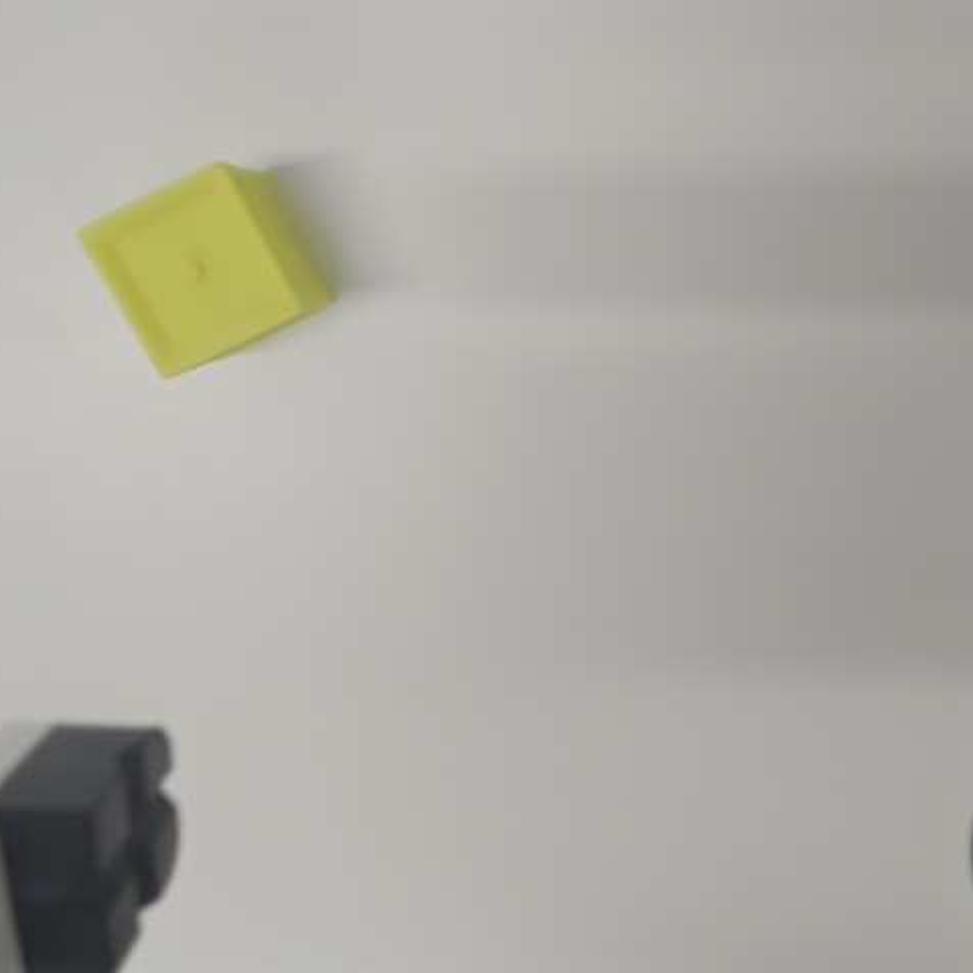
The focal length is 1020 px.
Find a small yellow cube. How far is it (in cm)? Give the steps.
Location: (201, 262)
Edge pixels: (122, 308), (288, 223)
Span in pixels = √((288 − 122)² + (308 − 223)²) = 186 px
True span ≈ 6.5 cm
Depth = focal length × true span / span in pixels = 1020 × 6.5 / 186 = 35.6 cm
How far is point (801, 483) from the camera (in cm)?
41.8
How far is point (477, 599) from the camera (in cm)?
42.6
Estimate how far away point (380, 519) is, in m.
0.418
